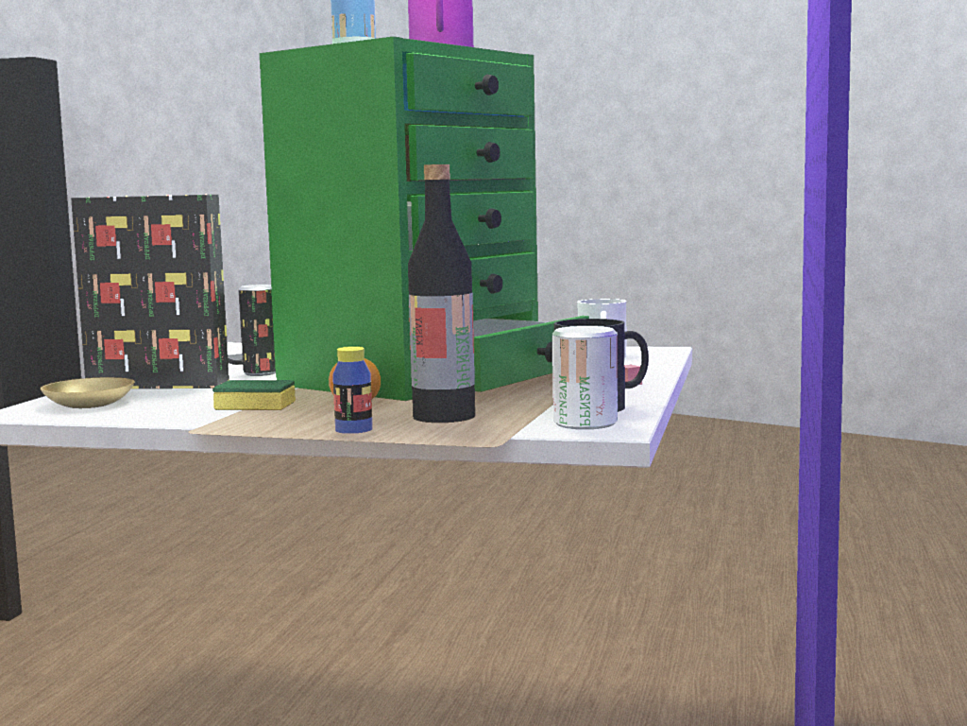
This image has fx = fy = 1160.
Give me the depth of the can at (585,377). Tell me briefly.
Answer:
Around 1.30 meters.
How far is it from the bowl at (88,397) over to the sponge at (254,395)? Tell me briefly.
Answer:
approx 0.22 meters
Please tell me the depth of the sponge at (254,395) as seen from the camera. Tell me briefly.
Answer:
Close to 1.47 meters.
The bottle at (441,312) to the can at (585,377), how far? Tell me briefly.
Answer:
Estimated: 0.19 meters.
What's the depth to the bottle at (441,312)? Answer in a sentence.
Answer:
Its depth is about 1.35 meters.
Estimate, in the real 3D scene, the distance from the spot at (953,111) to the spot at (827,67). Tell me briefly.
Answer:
Looks like 2.98 meters.
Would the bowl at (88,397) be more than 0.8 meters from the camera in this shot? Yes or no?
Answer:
Yes.
